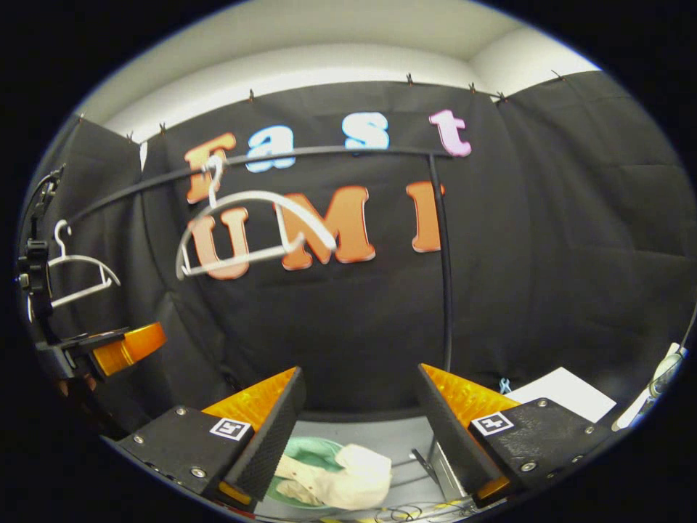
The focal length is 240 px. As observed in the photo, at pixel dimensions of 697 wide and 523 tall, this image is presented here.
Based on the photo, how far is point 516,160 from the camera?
2.759 ft

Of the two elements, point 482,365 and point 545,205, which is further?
point 482,365

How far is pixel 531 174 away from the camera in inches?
32.15

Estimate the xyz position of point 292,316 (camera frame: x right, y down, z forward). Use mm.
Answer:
(-234, 260, 932)

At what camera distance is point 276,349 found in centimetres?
97.0

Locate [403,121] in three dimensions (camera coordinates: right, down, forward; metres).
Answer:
(0.230, -0.686, 0.813)

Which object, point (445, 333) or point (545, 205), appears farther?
point (545, 205)

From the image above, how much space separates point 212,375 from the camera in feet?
3.068

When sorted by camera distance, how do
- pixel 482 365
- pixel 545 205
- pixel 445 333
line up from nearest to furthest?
1. pixel 445 333
2. pixel 545 205
3. pixel 482 365

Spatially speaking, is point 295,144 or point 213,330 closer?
point 295,144

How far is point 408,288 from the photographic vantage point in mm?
893

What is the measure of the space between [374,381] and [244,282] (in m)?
0.794

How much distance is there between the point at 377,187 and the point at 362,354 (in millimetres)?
790

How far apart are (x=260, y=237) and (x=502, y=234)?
3.461 ft

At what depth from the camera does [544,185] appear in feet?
2.527

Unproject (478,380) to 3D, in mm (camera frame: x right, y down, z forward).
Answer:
(716, 745, 975)

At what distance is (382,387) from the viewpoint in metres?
0.977

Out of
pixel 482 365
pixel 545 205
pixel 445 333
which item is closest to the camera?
pixel 445 333

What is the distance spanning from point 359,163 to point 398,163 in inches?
6.01

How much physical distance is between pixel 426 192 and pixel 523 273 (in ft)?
2.161

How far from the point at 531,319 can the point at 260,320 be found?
53.34 inches

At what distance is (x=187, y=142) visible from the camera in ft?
2.673

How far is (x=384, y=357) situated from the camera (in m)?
0.945
